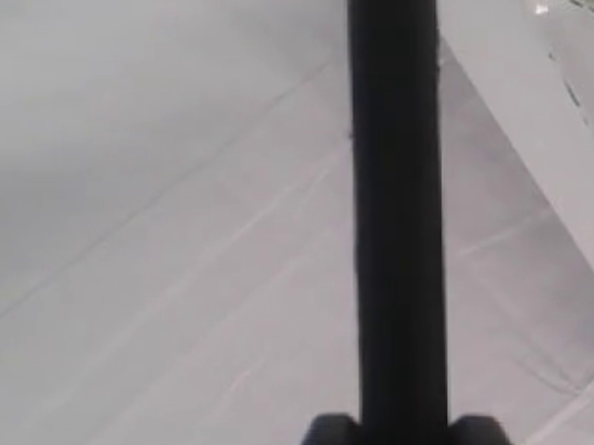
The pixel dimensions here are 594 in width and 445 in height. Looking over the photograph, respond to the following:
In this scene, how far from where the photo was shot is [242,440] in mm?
751

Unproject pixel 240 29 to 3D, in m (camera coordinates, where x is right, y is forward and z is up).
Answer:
(-0.037, 0.631, 0.126)

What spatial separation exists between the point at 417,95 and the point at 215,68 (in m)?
0.550

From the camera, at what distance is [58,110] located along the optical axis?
2.076 feet

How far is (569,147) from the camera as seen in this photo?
1.592 feet

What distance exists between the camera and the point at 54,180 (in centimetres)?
65.4

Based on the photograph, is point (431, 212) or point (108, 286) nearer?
point (431, 212)

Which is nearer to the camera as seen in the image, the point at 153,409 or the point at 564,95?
the point at 564,95

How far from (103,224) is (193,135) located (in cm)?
8.8

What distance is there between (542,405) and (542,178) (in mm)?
272

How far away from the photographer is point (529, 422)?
80.6cm

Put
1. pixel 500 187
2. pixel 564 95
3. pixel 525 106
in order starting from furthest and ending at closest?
pixel 500 187 > pixel 525 106 > pixel 564 95

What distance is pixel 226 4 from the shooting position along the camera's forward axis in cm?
62.1

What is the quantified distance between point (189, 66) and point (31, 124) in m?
0.107

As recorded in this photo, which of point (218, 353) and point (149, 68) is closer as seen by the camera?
point (149, 68)

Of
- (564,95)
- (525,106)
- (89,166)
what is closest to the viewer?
(564,95)

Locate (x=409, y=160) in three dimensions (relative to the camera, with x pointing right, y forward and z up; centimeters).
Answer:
(1.2, 10.0, 0.7)

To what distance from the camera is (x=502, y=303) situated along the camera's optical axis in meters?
0.753

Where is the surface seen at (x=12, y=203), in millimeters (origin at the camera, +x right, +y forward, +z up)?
(-187, 655, 13)

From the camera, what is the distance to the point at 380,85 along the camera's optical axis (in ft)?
0.331

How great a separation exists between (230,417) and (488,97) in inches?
12.81

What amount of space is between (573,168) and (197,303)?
0.307 metres

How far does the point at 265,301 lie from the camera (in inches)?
27.94
